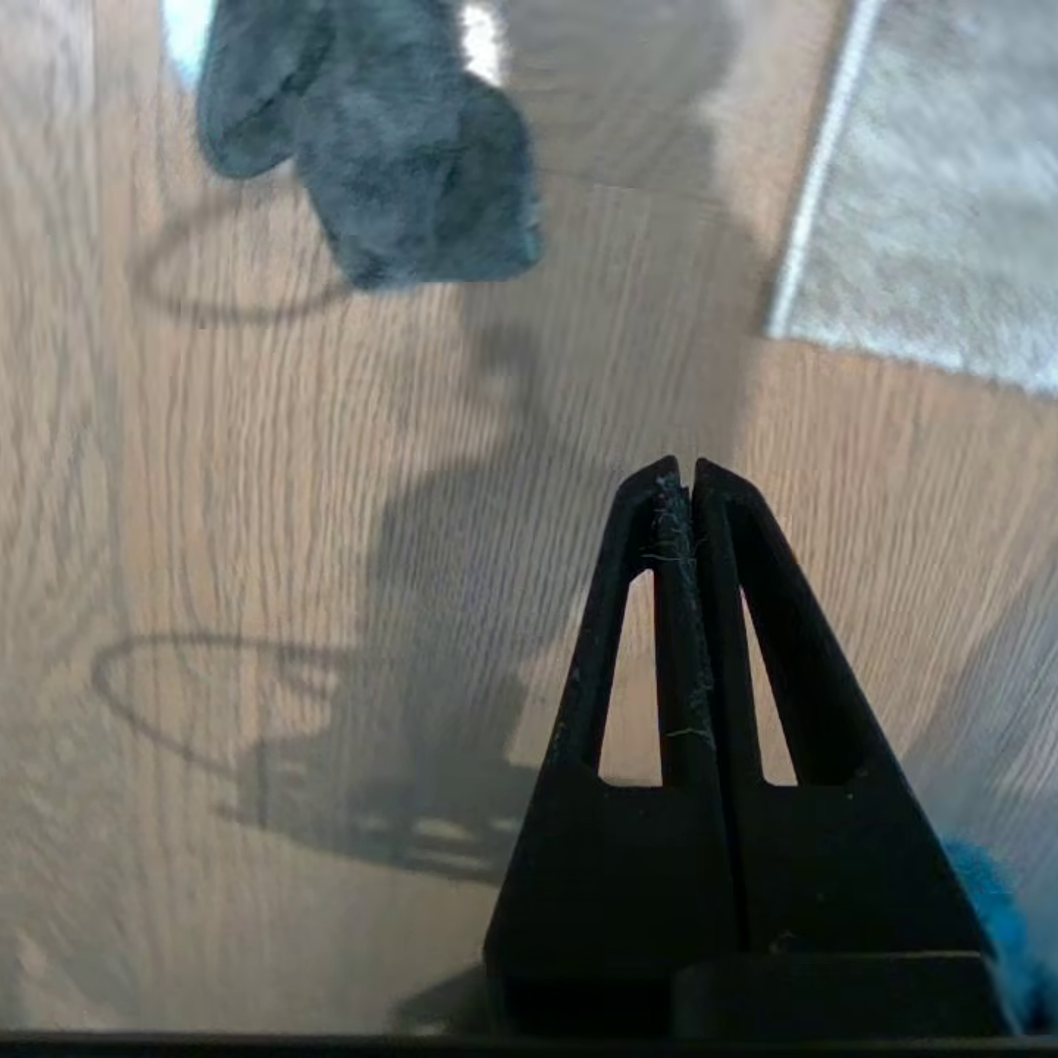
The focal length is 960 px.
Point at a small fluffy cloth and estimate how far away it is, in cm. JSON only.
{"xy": [340, 90], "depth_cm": 30.7}
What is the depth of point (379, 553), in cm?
47.8
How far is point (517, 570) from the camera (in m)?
0.492
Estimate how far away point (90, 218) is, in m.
0.383
